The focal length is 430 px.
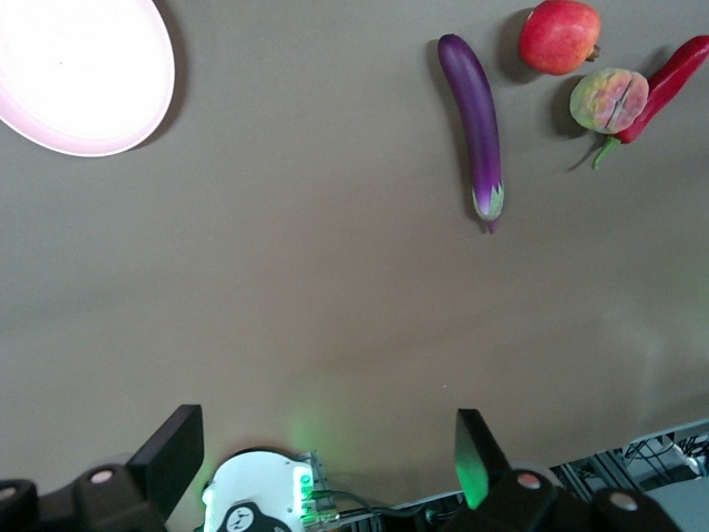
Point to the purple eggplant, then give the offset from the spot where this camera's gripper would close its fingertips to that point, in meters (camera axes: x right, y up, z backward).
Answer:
(475, 121), offset (0.148, 0.237, -0.335)

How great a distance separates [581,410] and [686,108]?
1.710 ft

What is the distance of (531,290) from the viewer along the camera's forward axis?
0.652m

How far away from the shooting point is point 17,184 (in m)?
0.484

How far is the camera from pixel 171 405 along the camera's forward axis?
0.646 m

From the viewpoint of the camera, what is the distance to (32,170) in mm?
480

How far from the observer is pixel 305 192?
538mm

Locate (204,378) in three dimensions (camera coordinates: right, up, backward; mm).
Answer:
(-227, -159, -634)

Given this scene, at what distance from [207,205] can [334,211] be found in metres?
0.156

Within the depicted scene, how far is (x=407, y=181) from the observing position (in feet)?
1.810

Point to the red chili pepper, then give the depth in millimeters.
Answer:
(667, 85), 498 millimeters

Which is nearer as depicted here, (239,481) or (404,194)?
(404,194)

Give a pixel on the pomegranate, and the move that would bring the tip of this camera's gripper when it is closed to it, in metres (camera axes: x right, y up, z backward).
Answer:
(559, 37), offset (0.219, 0.304, -0.276)

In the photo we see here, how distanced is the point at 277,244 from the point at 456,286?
0.872 feet

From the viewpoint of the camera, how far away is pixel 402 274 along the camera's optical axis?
1.994 ft

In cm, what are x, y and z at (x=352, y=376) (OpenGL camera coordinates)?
(-0.8, -16.5, -67.2)

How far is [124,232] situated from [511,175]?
19.65 inches

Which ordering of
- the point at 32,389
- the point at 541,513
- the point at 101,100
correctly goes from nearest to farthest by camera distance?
the point at 541,513 < the point at 101,100 < the point at 32,389

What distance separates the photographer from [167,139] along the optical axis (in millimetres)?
487

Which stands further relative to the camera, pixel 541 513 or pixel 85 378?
pixel 85 378

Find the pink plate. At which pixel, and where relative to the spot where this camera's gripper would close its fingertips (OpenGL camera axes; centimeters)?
(76, 72), offset (-27.9, 26.6, -27.4)

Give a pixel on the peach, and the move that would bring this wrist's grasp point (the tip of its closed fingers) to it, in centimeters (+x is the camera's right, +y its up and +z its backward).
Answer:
[607,99], offset (29.2, 25.6, -31.6)
